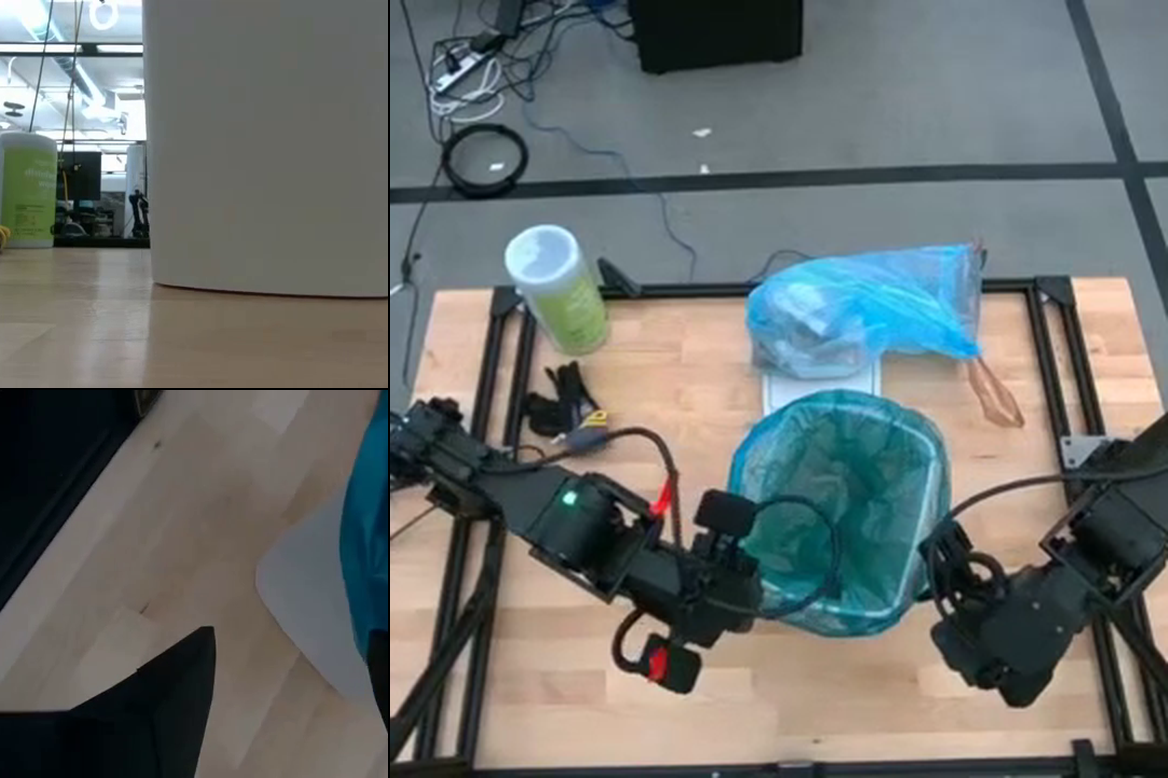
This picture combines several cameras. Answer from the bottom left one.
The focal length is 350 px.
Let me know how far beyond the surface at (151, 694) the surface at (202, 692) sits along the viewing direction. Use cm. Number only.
2.2
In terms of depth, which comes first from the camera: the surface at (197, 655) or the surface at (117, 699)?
surface at (117, 699)
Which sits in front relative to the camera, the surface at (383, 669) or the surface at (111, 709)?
surface at (111, 709)
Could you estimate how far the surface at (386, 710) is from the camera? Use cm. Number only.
8.4
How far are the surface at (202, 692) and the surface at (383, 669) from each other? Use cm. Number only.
4.8
